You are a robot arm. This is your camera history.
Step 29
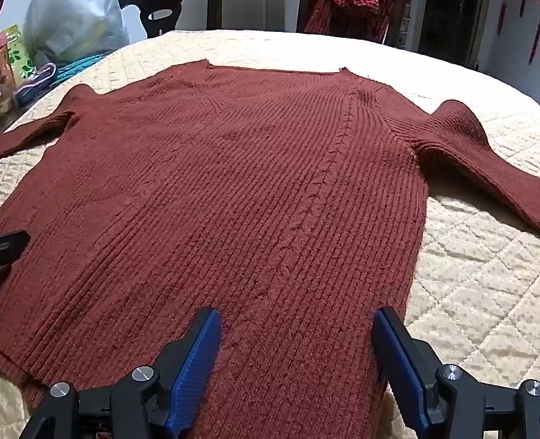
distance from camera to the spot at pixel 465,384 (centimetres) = 5.9
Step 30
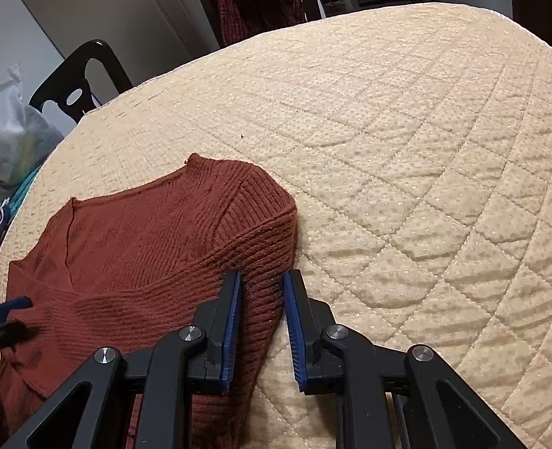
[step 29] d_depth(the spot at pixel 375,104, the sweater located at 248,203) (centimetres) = 8.9
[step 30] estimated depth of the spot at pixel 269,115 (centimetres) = 22.0
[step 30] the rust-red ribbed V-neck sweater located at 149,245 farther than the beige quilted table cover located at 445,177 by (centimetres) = 4.5
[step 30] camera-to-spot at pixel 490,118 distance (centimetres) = 13.6
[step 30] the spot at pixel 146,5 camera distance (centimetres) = 67.0
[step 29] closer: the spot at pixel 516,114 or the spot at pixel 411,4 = spot at pixel 516,114
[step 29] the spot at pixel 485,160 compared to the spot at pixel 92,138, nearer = spot at pixel 485,160
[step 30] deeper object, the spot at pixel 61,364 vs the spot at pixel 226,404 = spot at pixel 61,364
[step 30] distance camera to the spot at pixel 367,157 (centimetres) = 15.8
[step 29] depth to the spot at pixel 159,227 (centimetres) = 15.8
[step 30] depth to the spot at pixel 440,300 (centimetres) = 10.2
